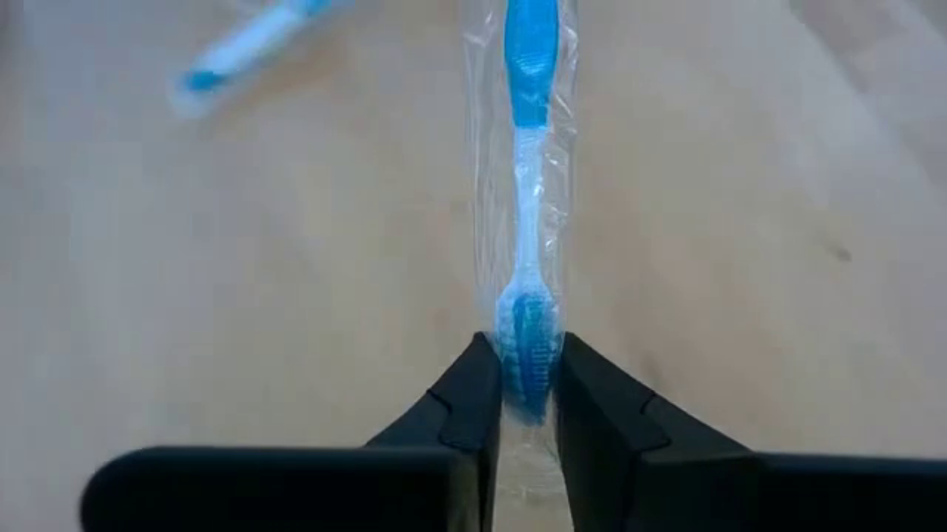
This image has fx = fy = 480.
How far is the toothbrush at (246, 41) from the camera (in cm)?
22.2
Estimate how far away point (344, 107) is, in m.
0.21
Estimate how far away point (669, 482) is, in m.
0.05
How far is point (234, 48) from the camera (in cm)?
21.5
